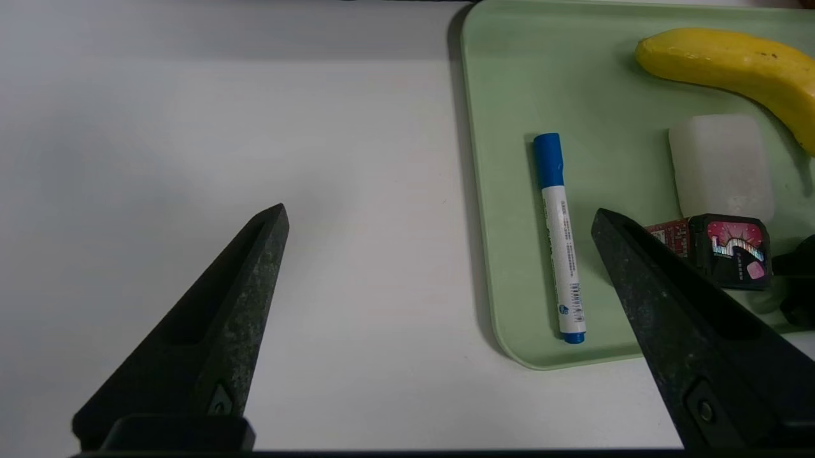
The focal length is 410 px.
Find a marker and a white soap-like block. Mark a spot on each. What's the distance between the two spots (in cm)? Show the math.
Marker: at (547, 142), depth ≈ 28.6 cm
White soap-like block: at (717, 145), depth ≈ 29.4 cm
Gap in the image plane ≈ 12.7 cm
Depth gap = 29.4 - 28.6 = 0.8 cm
Distance = √(gap in the image plane² + depth gap²) = √(12.7² + 0.8²) = 12.7 cm
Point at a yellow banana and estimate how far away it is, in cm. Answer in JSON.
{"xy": [740, 62], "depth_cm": 30.2}
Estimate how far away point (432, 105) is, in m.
0.294
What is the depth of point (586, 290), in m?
0.290
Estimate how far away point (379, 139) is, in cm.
28.4
